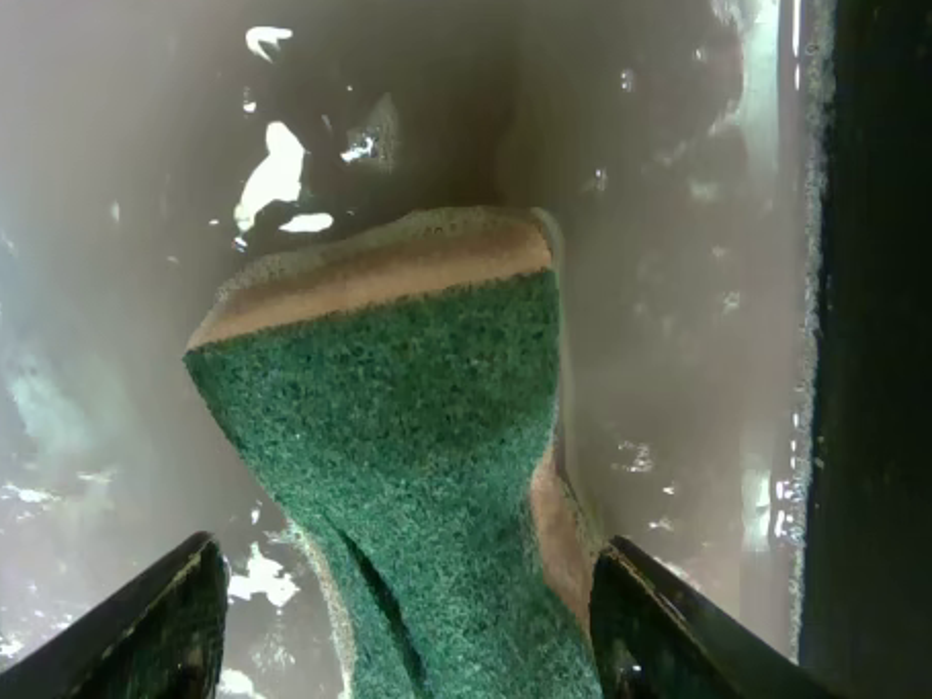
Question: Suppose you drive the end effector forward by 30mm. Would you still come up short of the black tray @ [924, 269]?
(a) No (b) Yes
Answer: a

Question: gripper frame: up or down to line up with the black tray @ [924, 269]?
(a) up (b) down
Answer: a

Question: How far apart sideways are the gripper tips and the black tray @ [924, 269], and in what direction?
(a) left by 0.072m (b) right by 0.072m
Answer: b

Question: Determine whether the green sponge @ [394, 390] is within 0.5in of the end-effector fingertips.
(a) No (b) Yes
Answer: a

